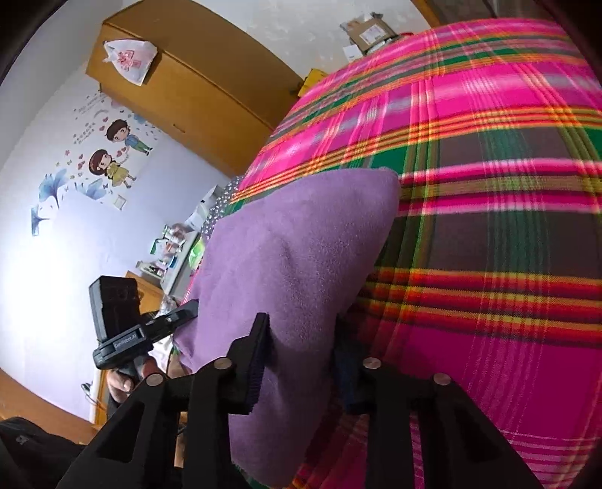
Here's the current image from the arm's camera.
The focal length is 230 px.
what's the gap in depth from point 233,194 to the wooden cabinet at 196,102 31.6 centimeters.
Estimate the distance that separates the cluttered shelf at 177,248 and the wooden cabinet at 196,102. 93.6 centimeters.
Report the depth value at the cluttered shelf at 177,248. 138.4 centimeters.
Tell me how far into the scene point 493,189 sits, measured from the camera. 9.9 centimeters.
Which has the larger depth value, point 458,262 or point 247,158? Point 247,158.
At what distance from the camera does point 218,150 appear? 135.6 centimeters.
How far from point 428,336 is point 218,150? 159.0 centimeters.
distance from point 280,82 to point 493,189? 152.9 centimeters.
